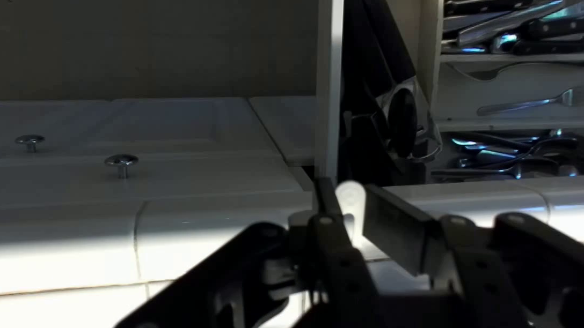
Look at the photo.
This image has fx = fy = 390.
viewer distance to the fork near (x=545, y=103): 18.7in
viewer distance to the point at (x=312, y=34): 43.5in
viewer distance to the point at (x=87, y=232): 10.0in
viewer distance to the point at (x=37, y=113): 29.8in
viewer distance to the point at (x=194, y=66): 42.1in
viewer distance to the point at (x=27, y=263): 9.8in
